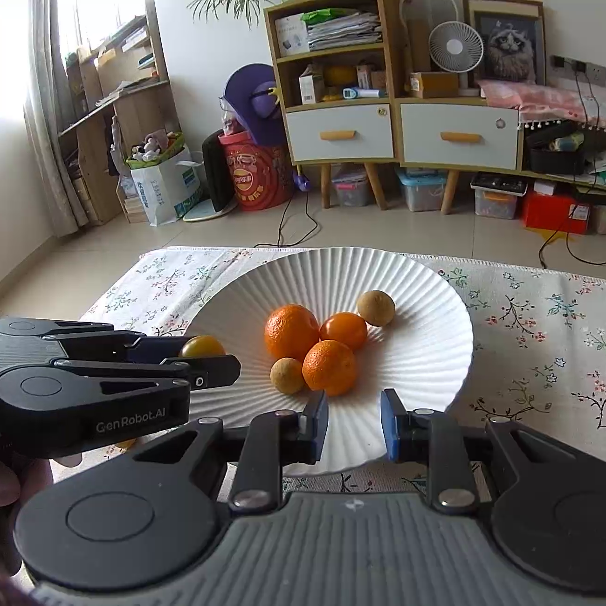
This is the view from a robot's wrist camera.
Q: Let's figure out how wide the tan round fruit @ (375, 306) is. Use m. Leave out the unit.
A: 0.029
Q: Estimate the real-world distance between the tan round fruit @ (375, 306) and the ribbed white ceramic bowl @ (419, 356). Use m. Leave out the unit.
A: 0.051
